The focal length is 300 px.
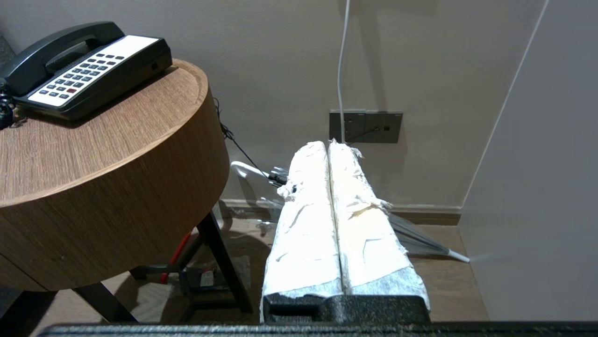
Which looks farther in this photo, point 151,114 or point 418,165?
point 418,165

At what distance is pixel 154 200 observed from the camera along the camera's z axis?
0.37 m

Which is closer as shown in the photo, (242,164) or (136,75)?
(136,75)

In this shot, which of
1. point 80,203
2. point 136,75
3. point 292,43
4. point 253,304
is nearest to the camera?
point 80,203

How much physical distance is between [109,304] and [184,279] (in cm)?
34.5

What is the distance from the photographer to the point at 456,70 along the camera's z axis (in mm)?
625

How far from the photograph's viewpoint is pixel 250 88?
0.70m

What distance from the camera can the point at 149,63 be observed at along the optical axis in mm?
492

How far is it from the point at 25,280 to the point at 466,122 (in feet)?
2.75

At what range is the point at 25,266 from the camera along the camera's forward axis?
342 millimetres

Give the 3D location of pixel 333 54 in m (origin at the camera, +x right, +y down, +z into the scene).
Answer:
(0.070, -0.244, 0.625)

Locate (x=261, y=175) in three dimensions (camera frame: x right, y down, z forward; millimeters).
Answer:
(-110, 11, 874)

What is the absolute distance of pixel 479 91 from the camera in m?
0.65

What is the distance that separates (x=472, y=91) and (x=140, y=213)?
2.226 feet

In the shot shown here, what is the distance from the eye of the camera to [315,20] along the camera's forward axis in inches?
22.94

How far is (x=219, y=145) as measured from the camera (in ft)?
1.60

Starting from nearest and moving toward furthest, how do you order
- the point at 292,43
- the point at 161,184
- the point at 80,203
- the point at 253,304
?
the point at 80,203, the point at 161,184, the point at 292,43, the point at 253,304

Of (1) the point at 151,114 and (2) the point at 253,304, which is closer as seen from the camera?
(1) the point at 151,114

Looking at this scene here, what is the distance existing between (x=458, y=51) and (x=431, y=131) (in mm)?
195

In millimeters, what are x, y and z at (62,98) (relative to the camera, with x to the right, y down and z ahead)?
(-317, -99, 399)

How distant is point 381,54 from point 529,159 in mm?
351

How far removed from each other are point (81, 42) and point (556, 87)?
78.1 cm

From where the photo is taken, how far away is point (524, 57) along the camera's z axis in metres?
0.58
